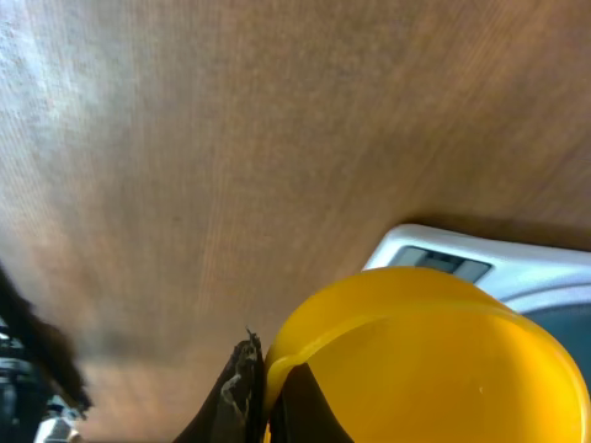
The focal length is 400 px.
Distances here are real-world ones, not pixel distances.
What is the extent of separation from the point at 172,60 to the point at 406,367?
139 millimetres

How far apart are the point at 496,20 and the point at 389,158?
73 mm

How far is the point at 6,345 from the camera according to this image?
333 millimetres

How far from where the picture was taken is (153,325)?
35.3cm

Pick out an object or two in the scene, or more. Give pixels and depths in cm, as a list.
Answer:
- scoop cup [422, 362]: 10.1 cm

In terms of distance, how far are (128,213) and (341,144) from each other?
13.0 centimetres

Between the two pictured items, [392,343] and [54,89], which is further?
[54,89]

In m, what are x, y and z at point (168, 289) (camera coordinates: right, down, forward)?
(-0.098, 0.053, 0.303)

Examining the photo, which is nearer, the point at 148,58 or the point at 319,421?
the point at 319,421

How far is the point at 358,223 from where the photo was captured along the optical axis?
241 mm

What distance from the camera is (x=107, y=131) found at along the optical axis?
0.184 meters

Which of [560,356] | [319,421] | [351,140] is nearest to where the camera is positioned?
[319,421]

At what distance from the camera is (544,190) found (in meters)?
0.221

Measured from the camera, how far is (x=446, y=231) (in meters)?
0.240

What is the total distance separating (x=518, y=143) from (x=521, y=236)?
3.25 inches

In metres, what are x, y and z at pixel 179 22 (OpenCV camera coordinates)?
(-0.043, -0.074, 0.146)

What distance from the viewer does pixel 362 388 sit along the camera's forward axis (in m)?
0.103

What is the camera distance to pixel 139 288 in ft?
0.986
